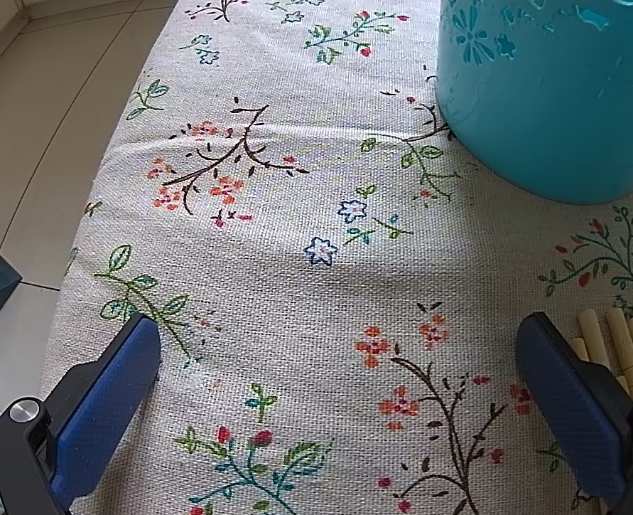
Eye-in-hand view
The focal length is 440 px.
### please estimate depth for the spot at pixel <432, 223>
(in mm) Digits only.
132

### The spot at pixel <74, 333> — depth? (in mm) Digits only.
119

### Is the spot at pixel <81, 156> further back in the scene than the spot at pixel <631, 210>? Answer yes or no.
Yes

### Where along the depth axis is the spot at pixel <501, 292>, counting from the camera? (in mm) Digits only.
120

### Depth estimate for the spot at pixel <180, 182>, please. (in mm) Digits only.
143

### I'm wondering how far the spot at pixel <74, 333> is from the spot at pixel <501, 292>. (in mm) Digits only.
128

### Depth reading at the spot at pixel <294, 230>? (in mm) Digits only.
133

